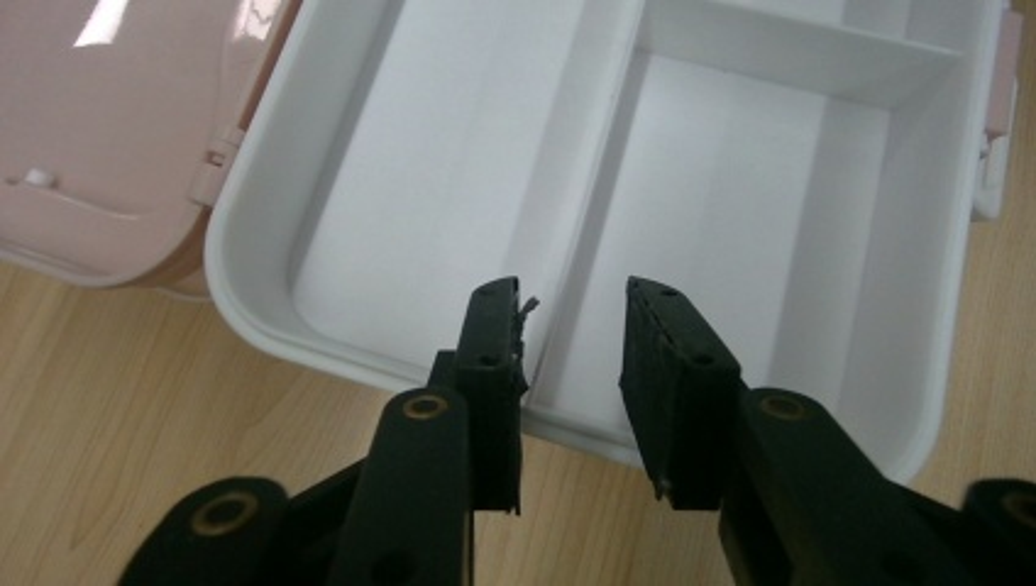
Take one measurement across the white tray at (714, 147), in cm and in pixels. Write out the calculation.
Real size: about 16.7 cm
Edge pixels: (227, 190), (963, 242)
Size in the image = sqrt((963 - 227)^2 + (242 - 190)^2) = 738 px
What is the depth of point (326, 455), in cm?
23.4
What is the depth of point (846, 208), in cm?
14.2
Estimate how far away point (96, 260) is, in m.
0.144
